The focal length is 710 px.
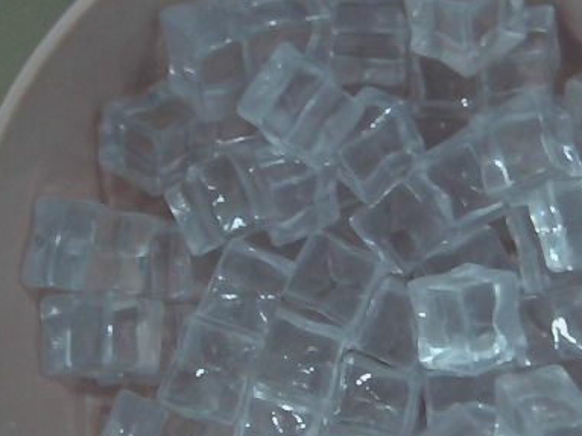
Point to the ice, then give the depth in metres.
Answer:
(382,304), 0.203 metres

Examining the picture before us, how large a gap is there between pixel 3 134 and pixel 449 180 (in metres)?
0.117

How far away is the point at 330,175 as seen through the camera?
203mm

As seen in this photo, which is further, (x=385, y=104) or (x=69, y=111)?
(x=385, y=104)

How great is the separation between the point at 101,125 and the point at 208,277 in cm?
5.2

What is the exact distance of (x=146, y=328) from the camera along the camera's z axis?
19.9 centimetres

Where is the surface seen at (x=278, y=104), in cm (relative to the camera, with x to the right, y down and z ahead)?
(-0.3, -3.2, 19.7)

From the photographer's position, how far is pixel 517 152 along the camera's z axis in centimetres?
19.6

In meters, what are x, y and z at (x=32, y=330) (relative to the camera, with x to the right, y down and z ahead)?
(-0.067, 0.029, 0.184)

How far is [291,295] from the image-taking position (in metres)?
0.205

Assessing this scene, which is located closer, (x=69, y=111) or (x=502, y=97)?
(x=69, y=111)

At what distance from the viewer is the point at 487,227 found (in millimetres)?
201

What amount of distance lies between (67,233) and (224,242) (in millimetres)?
43

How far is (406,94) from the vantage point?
20.4cm

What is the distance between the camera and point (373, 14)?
198mm

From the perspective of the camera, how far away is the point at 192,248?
20.2 cm

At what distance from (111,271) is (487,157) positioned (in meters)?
0.109
